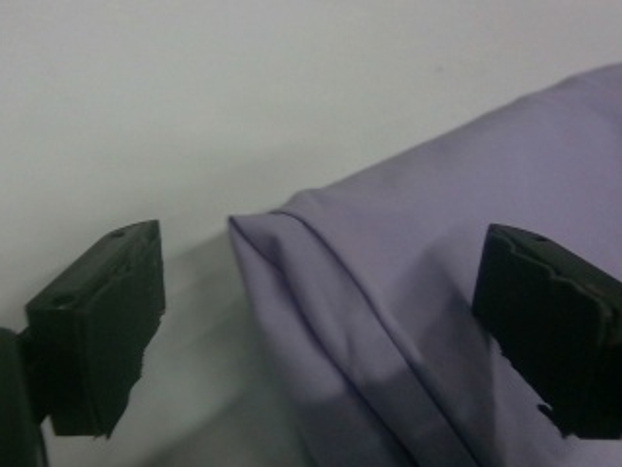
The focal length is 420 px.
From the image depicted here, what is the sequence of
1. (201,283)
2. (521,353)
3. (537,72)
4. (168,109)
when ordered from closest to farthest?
(521,353)
(201,283)
(168,109)
(537,72)

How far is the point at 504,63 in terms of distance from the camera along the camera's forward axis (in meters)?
0.207

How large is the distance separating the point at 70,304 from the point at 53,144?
8.5 centimetres

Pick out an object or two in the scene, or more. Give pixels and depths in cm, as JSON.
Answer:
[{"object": "folded cloth", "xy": [471, 224], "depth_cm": 13.2}]

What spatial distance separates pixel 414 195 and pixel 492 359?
51mm

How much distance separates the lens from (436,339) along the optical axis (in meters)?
0.102

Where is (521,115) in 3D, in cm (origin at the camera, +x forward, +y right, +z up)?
(17.4, 8.4, 4.7)

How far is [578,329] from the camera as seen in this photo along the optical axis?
73mm

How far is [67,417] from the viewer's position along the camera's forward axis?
61mm

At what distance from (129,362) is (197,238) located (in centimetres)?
5.3

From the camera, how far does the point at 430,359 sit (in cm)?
9.8

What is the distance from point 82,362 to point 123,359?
1.2 cm

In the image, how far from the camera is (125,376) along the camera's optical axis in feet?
0.231

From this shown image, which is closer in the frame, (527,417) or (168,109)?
(527,417)

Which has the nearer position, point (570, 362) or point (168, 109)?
point (570, 362)

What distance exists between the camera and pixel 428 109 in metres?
0.176

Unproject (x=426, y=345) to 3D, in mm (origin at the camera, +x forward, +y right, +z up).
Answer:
(100, 27, -26)

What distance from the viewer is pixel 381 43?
18.8 cm
